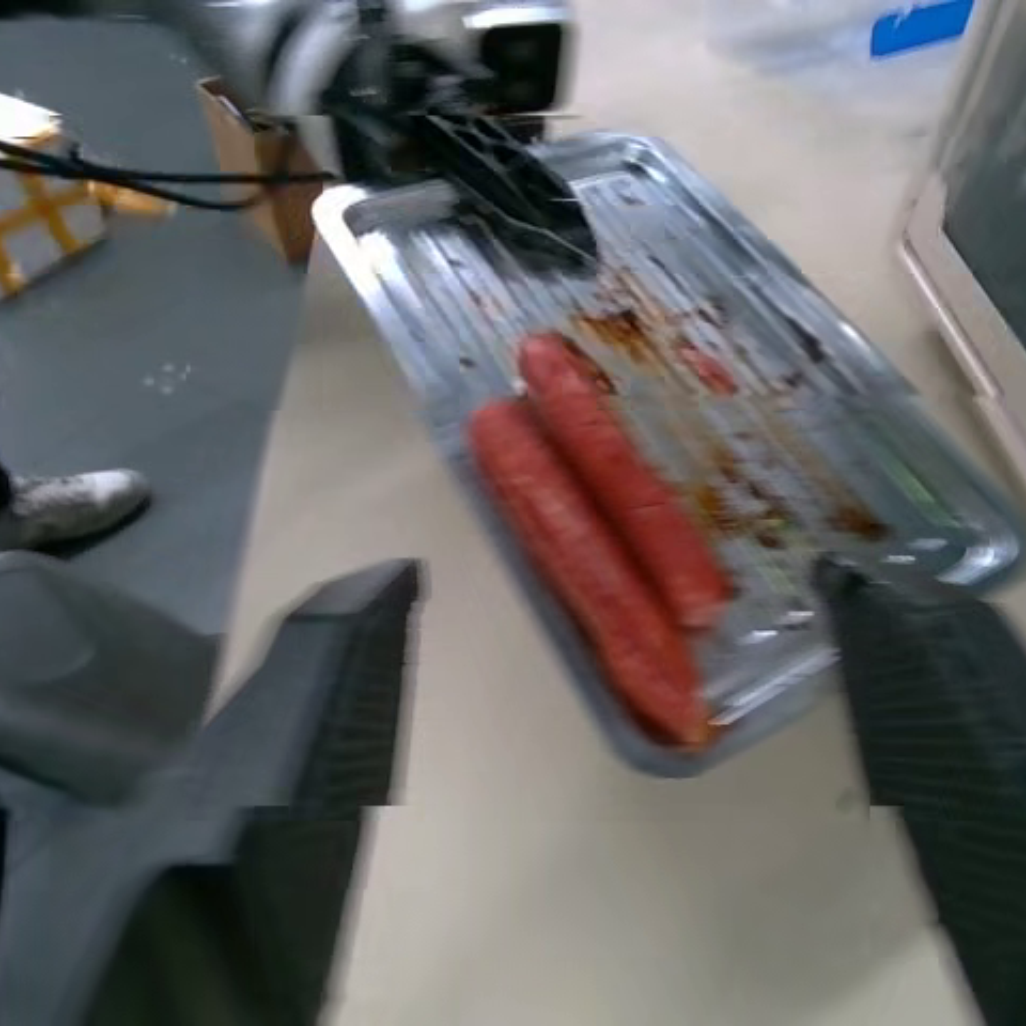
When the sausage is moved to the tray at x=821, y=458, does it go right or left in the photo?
right

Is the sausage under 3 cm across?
yes

